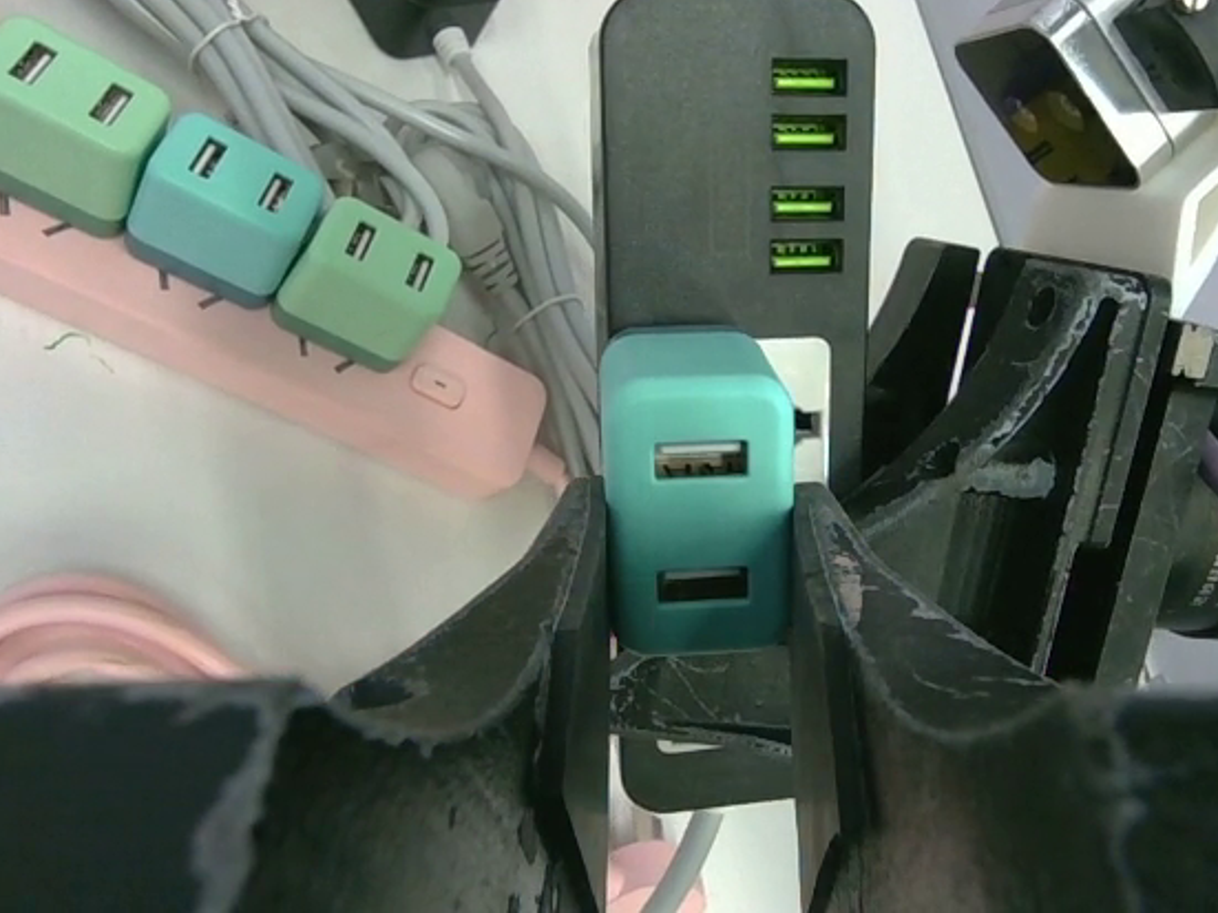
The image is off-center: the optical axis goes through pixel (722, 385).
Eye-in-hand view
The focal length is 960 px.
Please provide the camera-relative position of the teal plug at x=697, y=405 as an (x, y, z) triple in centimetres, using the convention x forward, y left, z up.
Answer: (12.5, 0.3, -0.3)
